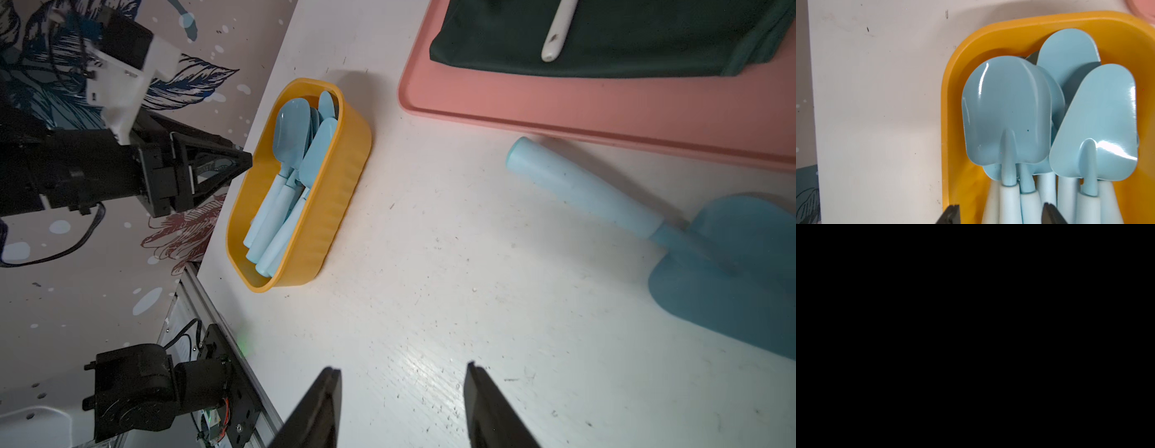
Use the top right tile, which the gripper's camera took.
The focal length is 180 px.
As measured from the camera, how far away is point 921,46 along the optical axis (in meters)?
0.23

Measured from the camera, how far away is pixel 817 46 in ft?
0.90

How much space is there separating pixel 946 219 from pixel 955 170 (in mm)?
68

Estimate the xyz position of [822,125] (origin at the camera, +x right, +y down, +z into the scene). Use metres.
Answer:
(-0.202, 0.016, 0.272)

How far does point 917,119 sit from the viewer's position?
22.7cm

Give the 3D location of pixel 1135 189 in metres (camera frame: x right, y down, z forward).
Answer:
(0.134, 0.061, 0.133)

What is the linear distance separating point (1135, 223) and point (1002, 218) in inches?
4.43

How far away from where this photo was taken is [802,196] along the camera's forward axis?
0.32 m

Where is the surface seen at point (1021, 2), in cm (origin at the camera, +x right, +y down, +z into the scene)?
(5.0, -11.1, 18.8)

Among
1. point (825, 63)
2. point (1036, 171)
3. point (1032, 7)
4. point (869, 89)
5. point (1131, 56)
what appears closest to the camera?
point (1131, 56)

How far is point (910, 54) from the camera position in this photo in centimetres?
23.0

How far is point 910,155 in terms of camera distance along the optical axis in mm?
230

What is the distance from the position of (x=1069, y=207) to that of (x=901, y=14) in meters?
0.27

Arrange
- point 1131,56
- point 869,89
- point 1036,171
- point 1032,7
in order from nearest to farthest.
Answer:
point 1131,56
point 1036,171
point 1032,7
point 869,89

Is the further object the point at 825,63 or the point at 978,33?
the point at 825,63

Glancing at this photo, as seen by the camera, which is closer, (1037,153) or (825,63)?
(1037,153)

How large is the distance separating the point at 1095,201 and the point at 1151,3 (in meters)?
0.18

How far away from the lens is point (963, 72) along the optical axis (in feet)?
0.49

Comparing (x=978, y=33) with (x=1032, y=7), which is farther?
(x=1032, y=7)

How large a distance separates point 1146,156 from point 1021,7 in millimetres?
175

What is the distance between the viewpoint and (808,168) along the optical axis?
0.33m

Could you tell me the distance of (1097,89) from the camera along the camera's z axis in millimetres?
121

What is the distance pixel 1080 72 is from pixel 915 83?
181 millimetres
